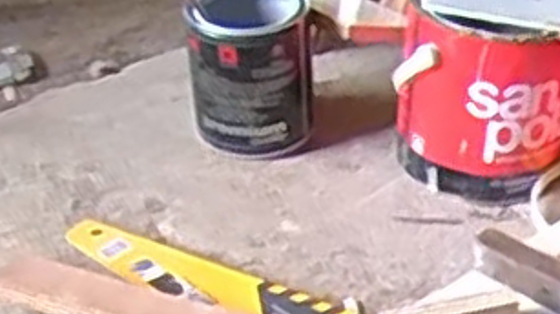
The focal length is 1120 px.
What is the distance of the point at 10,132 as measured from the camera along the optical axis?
3.270 ft

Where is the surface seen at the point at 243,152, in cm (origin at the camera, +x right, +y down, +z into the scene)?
(-3.2, -0.4, 99.5)

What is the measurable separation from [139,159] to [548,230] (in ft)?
1.161

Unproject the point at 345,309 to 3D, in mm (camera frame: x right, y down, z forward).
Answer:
(48, 112, 822)

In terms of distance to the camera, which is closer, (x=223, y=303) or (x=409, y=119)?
(x=223, y=303)

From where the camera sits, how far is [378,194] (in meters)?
0.966

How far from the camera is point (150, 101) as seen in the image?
105.9 centimetres

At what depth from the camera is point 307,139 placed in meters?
1.009

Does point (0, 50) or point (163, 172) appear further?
point (0, 50)

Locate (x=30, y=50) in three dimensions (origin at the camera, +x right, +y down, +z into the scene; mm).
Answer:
(-266, -114, 1224)

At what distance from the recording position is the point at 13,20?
1.263 m

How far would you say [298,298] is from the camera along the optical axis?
81.9 centimetres

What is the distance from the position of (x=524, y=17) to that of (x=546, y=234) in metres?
0.180

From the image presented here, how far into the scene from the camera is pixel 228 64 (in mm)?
944

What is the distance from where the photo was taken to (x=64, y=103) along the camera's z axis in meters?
1.054

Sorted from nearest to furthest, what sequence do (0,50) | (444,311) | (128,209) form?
(444,311), (128,209), (0,50)

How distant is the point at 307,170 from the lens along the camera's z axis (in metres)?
0.994

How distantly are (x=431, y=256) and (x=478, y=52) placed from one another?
0.551 ft

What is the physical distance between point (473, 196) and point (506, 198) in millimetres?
29

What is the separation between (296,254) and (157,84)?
28.1cm

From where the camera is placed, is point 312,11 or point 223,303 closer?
point 223,303

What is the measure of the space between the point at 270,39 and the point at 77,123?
0.200 metres

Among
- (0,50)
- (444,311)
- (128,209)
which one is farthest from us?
(0,50)
